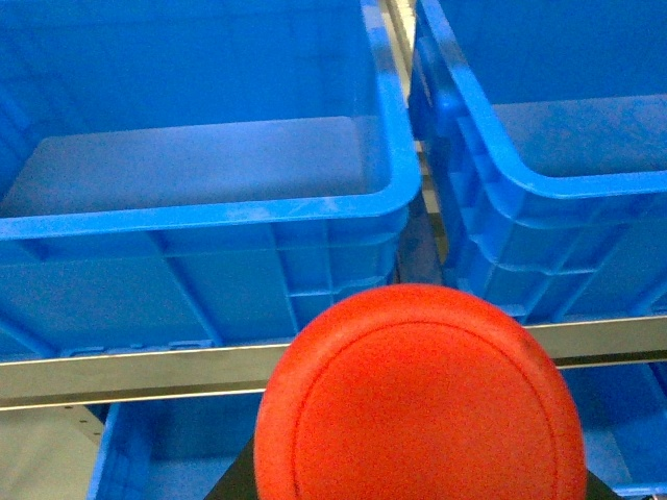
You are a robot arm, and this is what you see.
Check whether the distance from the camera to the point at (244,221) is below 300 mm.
yes
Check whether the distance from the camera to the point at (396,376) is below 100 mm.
yes
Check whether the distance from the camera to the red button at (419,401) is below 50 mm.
no
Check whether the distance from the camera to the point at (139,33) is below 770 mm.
yes
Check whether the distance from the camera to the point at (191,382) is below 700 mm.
yes
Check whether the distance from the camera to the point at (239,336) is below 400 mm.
yes
